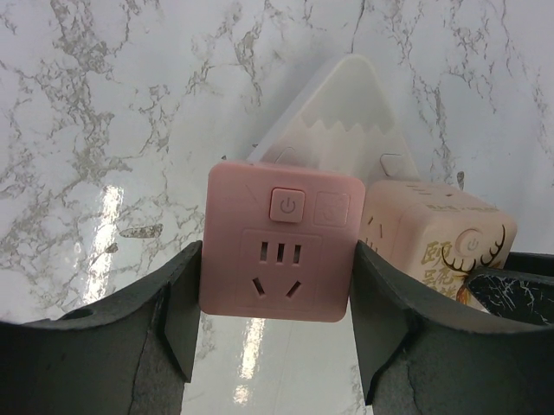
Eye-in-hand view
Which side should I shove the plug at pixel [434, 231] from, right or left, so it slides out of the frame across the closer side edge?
left
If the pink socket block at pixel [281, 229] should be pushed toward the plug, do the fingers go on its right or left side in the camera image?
left
